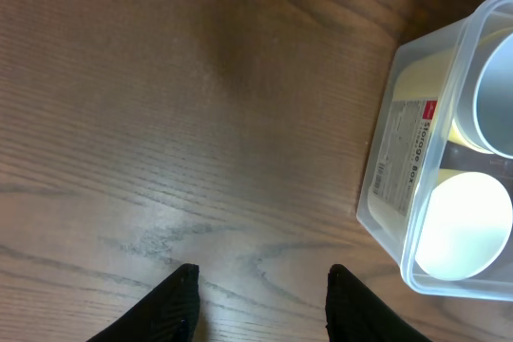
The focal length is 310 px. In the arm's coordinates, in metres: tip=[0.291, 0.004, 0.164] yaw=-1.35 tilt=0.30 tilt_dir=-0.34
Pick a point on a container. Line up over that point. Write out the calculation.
Container: at (412, 148)
Going straight down, the gripper lands at: (223, 172)
Error right in the picture ≈ 0.121 m
Error up in the picture ≈ 0.029 m
Picture right, in the arm's axes = (cos(yaw), sin(yaw)) = (cos(-1.35), sin(-1.35)) = (0.219, -0.976)
Picture up, in the arm's axes = (-sin(yaw), cos(yaw)) = (0.976, 0.219)
Move = error right × picture right + error up × picture up = 0.121 × (0.219, -0.976) + 0.029 × (0.976, 0.219) = (0.055, -0.112) m
Target = tip + move = (0.291, 0.004) + (0.055, -0.112) = (0.346, -0.108) m
Length of the move = √(0.055² + (-0.112)²) = 0.125 m
Lined up already (within 0.02 m)? 0.125 ≥ 0.02, so no
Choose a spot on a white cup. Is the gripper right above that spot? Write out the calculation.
White cup: at (467, 224)
Going straight down, the gripper lands at: (223, 172)
Error right in the picture ≈ 0.159 m
Error up in the picture ≈ -0.021 m
Picture right, in the arm's axes = (cos(yaw), sin(yaw)) = (cos(-1.35), sin(-1.35)) = (0.219, -0.976)
Picture up, in the arm's axes = (-sin(yaw), cos(yaw)) = (0.976, 0.219)
Move = error right × picture right + error up × picture up = 0.159 × (0.219, -0.976) + (-0.021) × (0.976, 0.219) = (0.014, -0.160) m
Target = tip + move = (0.291, 0.004) + (0.014, -0.160) = (0.305, -0.156) m
Length of the move = √(0.014² + (-0.160)²) = 0.161 m
Lined up (within 0.02 m)? 0.161 ≥ 0.02, so no
